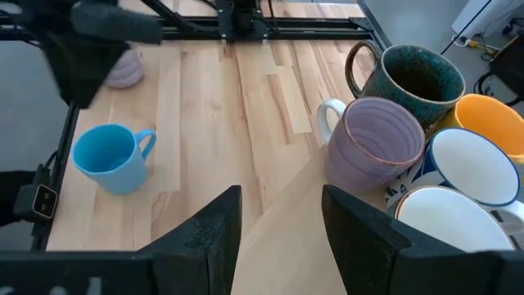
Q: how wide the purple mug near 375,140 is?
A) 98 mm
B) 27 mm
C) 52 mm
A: A
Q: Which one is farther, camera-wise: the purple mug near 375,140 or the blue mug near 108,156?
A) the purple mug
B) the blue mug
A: B
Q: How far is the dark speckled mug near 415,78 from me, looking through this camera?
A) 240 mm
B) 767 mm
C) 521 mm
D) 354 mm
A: D
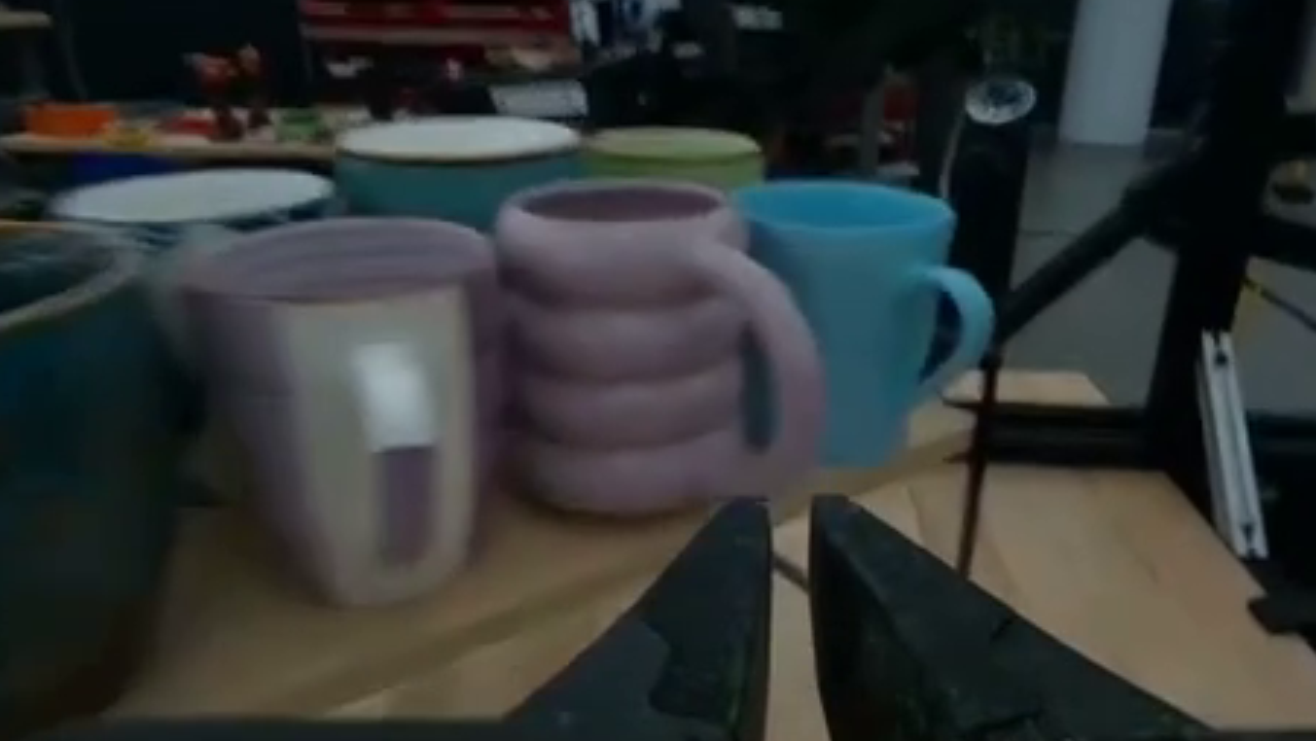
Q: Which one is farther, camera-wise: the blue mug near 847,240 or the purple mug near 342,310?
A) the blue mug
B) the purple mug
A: A
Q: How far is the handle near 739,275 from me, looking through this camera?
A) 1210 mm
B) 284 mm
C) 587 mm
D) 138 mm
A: B
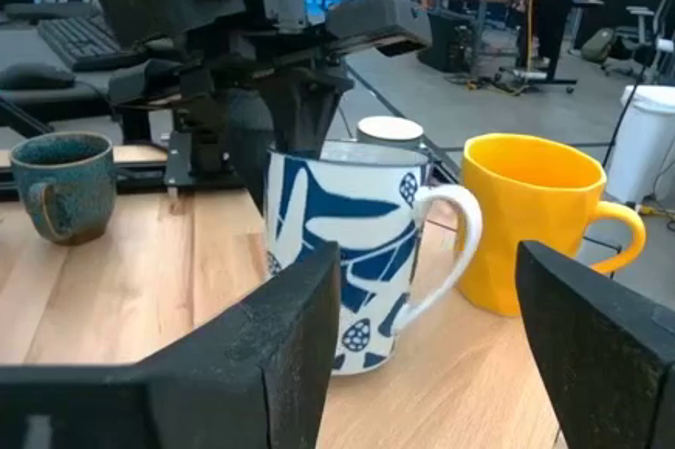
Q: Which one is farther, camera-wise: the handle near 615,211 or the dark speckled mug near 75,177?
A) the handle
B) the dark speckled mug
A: B
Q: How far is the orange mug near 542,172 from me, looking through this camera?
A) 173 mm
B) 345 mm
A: B
